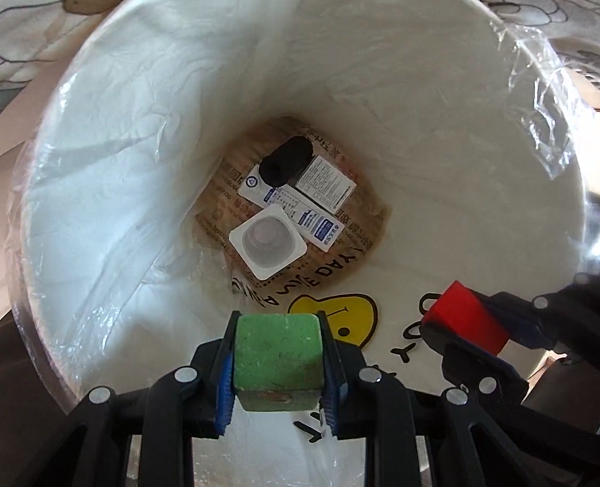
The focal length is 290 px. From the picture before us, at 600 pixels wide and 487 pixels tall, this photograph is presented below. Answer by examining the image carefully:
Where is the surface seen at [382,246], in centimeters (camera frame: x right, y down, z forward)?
(9.0, 0.3, 30.6)

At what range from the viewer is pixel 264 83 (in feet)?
0.560

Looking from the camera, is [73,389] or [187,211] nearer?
[73,389]

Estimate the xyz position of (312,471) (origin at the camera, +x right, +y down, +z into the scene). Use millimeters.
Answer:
(9, 132, 130)

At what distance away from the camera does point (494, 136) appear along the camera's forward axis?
12.0 cm

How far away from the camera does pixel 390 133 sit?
219 millimetres

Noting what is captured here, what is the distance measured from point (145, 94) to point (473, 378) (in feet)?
0.552

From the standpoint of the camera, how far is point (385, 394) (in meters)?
0.068

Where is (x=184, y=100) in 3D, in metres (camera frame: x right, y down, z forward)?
(-0.057, -0.073, 0.125)

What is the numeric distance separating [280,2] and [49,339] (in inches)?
5.61

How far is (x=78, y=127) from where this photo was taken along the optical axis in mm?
60

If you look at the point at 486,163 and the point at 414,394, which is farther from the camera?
the point at 486,163

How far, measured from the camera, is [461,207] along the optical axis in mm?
192

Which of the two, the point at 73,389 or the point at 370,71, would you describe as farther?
the point at 370,71

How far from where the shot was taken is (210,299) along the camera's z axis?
21.2 centimetres

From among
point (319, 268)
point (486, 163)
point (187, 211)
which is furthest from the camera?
point (319, 268)

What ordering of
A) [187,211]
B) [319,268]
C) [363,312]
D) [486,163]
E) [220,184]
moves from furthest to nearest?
1. [319,268]
2. [220,184]
3. [363,312]
4. [187,211]
5. [486,163]

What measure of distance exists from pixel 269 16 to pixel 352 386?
5.34 inches

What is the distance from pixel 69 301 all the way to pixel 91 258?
2.2cm

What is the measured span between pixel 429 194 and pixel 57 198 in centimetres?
24.7

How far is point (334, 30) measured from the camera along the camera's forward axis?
106 millimetres

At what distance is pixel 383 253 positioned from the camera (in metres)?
0.298

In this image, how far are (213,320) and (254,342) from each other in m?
0.120
